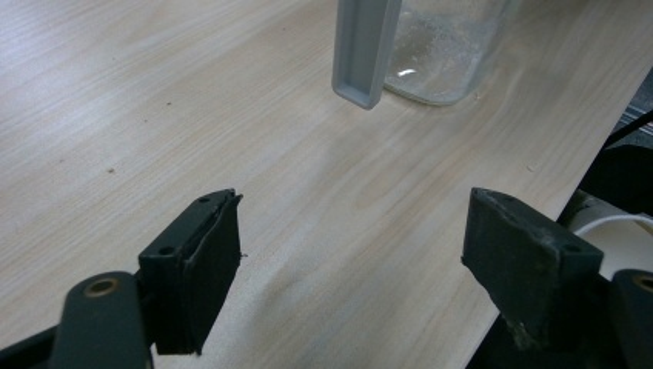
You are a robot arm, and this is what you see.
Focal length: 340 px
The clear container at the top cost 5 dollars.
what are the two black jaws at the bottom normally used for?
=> Gripping and holding objects
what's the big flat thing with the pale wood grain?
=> A table top
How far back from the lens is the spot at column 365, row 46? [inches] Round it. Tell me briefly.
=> Its depth is about 5 inches.
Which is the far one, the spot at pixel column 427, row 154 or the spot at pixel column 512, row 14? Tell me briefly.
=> Farther: the spot at pixel column 512, row 14
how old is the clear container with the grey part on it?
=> Can't tell from the photo
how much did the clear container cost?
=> The clear container cost 5 dollars.
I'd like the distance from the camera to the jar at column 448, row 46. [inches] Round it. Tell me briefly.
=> Roughly 8 inches from the viewpoint.
